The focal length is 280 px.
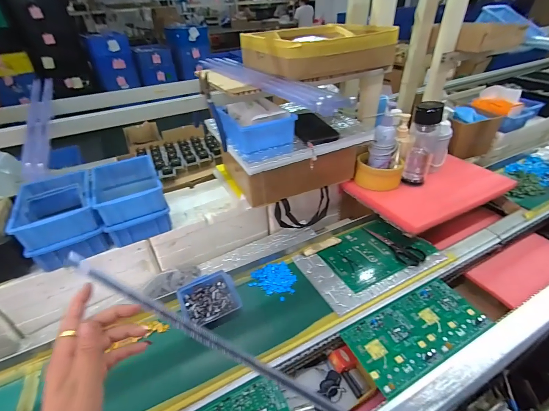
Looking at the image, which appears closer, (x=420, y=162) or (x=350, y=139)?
(x=350, y=139)

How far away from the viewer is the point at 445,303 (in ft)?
1.834

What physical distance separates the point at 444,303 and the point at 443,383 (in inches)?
6.43

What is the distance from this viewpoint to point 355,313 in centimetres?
54.1

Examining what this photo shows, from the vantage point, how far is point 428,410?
412 millimetres

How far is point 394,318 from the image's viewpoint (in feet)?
1.766

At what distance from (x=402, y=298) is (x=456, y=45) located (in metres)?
0.708

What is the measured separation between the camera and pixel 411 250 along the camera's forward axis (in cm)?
64.2

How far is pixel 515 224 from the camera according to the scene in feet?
2.349

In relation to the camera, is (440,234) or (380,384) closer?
(380,384)

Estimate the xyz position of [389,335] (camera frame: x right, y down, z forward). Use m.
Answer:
(0.207, 0.236, 0.513)

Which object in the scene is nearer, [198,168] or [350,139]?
[350,139]

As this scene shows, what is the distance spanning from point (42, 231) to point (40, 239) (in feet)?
0.061

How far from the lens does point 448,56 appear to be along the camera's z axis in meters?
0.775

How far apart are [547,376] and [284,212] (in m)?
0.833

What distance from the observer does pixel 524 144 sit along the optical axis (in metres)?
1.138

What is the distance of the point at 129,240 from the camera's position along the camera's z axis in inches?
24.19

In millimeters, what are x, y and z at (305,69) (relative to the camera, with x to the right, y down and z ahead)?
(58, -256, 533)

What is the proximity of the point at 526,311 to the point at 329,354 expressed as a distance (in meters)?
0.382

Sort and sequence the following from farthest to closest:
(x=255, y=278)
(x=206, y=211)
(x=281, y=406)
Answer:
(x=206, y=211) → (x=255, y=278) → (x=281, y=406)

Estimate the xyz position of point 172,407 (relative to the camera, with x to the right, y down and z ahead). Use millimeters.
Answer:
(-156, 307, 432)

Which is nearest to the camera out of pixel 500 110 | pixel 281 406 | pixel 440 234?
pixel 281 406

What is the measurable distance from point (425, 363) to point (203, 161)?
75.4 cm
